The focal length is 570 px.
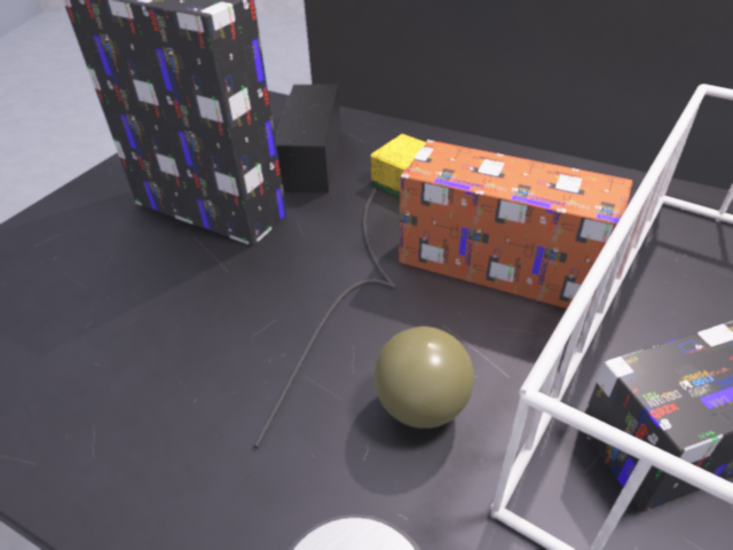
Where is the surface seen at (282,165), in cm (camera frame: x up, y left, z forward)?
(11.3, 8.7, 58.9)

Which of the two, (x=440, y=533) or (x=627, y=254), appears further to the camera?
(x=627, y=254)

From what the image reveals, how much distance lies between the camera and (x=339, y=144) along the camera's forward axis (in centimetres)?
68.5

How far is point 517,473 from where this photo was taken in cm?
35.6

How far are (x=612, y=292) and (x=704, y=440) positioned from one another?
0.188 meters

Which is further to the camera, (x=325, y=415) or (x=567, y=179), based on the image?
(x=567, y=179)

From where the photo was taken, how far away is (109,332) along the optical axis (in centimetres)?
46.6

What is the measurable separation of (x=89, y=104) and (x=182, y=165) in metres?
2.436

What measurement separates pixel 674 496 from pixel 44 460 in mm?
404

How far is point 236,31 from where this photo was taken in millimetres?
435

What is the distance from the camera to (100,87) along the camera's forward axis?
51.4cm

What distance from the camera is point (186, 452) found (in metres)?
0.383

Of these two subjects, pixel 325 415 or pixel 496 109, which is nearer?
pixel 325 415

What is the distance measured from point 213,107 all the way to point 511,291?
28.9 centimetres

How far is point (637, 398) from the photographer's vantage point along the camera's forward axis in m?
0.322

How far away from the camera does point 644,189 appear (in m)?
0.380

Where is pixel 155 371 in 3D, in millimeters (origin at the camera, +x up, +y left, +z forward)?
(-74, 161, 435)
